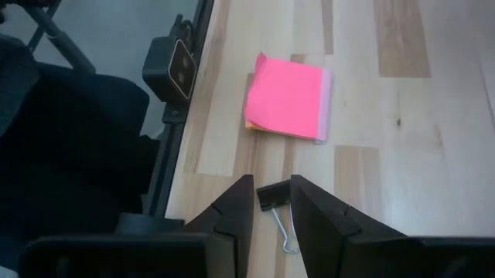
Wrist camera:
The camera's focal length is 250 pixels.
- gripper-frame in-plane gripper move to the binder clip at <274, 194>: right by 1.0 centimetres and down by 5.6 centimetres
